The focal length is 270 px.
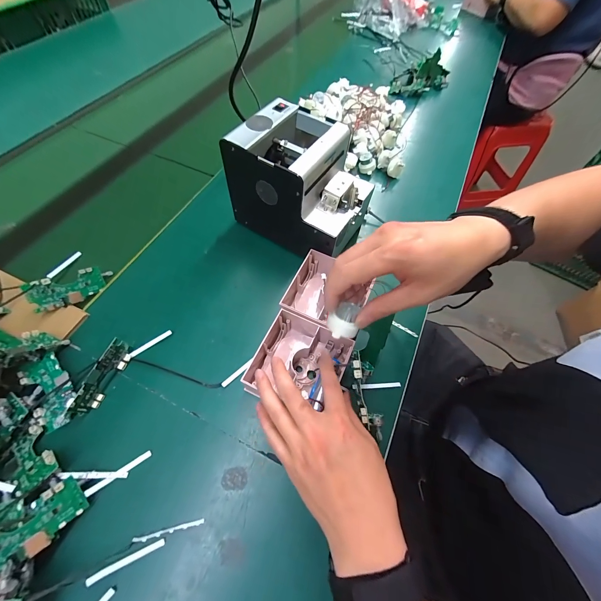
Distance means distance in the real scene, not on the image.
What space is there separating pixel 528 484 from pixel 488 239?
20.5 centimetres

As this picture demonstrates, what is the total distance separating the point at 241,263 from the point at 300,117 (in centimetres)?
22.6

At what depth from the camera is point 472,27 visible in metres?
0.924

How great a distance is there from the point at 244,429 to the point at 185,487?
0.079 meters

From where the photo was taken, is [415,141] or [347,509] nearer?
[347,509]

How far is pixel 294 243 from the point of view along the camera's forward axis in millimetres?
414

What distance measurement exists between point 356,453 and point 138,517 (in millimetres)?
229

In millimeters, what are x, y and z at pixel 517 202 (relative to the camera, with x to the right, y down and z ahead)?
(237, -107, 295)

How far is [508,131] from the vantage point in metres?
1.083

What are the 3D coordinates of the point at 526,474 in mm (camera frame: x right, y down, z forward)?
(190, 146, 228)

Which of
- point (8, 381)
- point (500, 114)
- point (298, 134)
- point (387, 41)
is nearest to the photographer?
point (8, 381)

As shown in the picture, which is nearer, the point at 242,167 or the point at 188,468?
the point at 188,468

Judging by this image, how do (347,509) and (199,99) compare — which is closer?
(347,509)

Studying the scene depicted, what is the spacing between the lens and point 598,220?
0.905 feet

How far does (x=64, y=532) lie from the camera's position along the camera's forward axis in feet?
0.837

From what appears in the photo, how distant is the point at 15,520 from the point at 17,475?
4.7 cm

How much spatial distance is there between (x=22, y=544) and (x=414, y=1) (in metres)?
1.438

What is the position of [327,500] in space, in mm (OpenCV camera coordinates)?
(22, 164, 222)

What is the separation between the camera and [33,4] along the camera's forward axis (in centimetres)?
78.9

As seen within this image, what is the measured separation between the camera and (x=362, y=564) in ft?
0.653

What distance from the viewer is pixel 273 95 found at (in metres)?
0.932

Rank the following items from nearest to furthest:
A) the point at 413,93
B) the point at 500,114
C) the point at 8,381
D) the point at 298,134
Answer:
the point at 8,381, the point at 298,134, the point at 413,93, the point at 500,114

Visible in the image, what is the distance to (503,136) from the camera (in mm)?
1095
